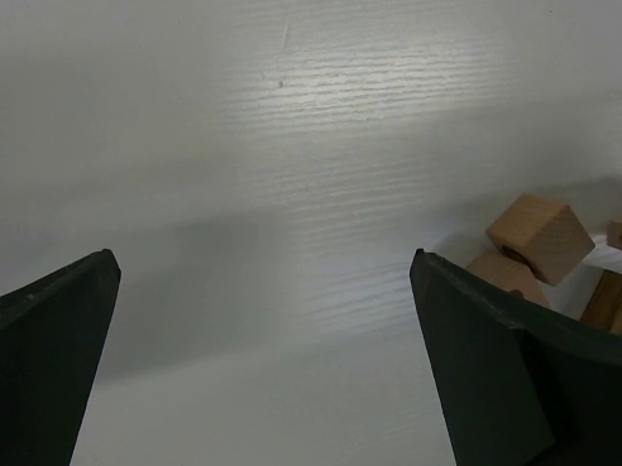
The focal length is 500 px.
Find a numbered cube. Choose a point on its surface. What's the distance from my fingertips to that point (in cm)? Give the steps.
Where the fingertips would meet: at (261, 264), depth ≈ 14.9 cm
Numbered cube: at (539, 233), depth ≈ 23.0 cm
Forward = object depth - fingertip depth = 23.0 - 14.9 = 8.1 cm
Right of the fingertips ≈ 12.6 cm
Down from the fingertips ≈ -0.4 cm
Straight-line distance = √(forward² + right² + down²) = √(8.1² + 12.6² + (-0.4)²) = 15.0 cm
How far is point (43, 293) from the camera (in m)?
0.108
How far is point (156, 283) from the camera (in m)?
0.220
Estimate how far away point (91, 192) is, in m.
0.207
